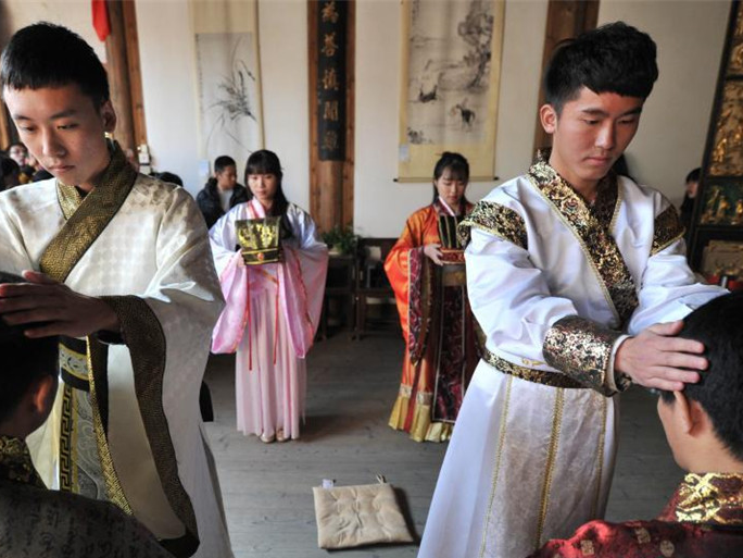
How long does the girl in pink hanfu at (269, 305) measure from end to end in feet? 4.9
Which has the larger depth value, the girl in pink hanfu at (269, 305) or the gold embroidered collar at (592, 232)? girl in pink hanfu
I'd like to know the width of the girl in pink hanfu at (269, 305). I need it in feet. 1.6
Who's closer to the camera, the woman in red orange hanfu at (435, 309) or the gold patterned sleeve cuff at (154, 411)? gold patterned sleeve cuff
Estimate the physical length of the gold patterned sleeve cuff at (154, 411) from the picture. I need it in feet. 1.8
